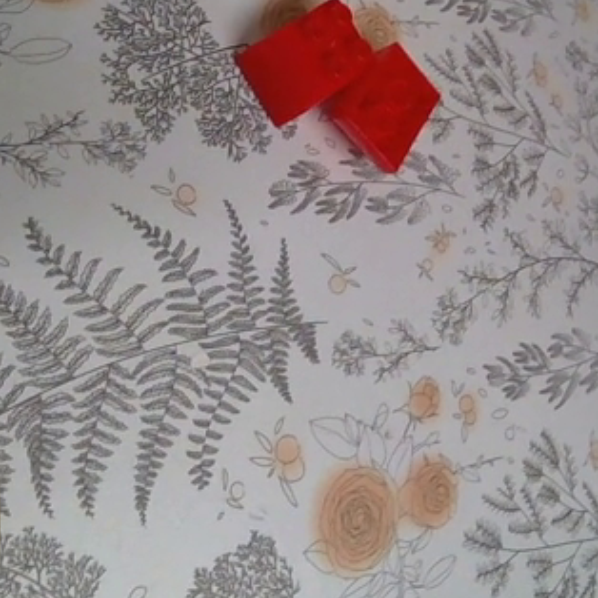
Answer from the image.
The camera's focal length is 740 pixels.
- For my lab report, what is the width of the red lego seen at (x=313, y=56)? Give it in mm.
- ~32 mm
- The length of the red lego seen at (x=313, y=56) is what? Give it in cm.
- ~4.9 cm
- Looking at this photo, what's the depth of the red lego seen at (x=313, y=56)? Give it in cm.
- ~28.4 cm
